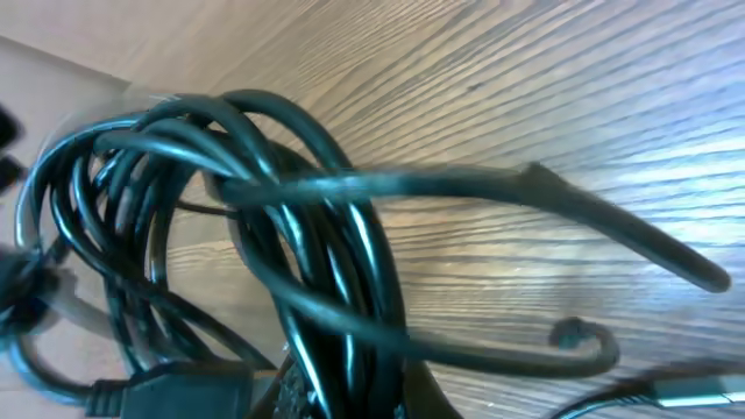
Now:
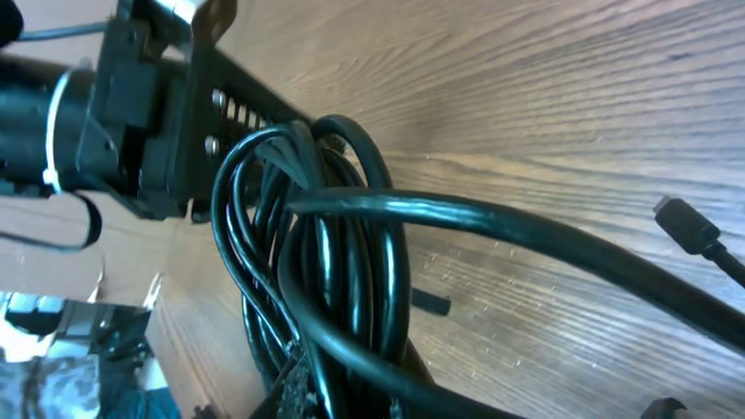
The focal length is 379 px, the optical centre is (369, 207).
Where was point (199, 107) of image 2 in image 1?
moved
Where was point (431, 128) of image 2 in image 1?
hidden
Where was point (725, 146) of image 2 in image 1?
[530, 160]
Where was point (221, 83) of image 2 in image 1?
moved
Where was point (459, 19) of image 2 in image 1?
[299, 84]
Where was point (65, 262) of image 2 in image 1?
out of view
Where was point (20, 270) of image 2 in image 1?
out of view
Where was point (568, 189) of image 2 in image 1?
[425, 229]
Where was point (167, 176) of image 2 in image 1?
moved
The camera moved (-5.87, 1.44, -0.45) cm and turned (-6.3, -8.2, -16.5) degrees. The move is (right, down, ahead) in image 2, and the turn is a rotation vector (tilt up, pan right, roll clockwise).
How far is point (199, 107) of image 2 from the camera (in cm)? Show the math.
In image 1: it moved, so can't triangulate
Estimated depth ≈ 15.1 cm
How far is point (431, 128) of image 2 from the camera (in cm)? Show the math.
In image 1: hidden, so can't triangulate
Estimated depth ≈ 34.2 cm
